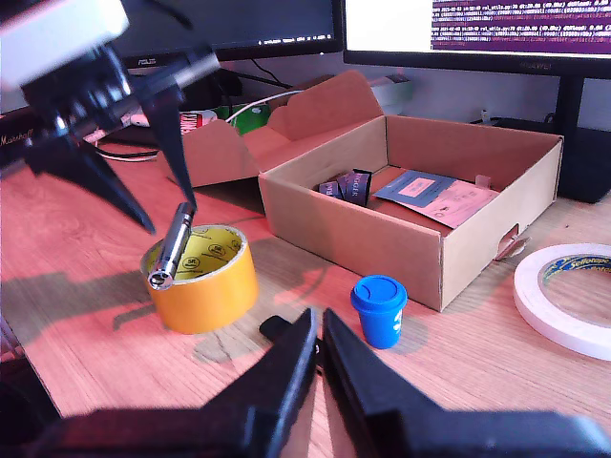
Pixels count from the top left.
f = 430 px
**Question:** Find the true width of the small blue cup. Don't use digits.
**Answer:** Thirty-three millimetres

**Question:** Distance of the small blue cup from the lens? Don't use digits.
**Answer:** Two hundred seventy-eight millimetres

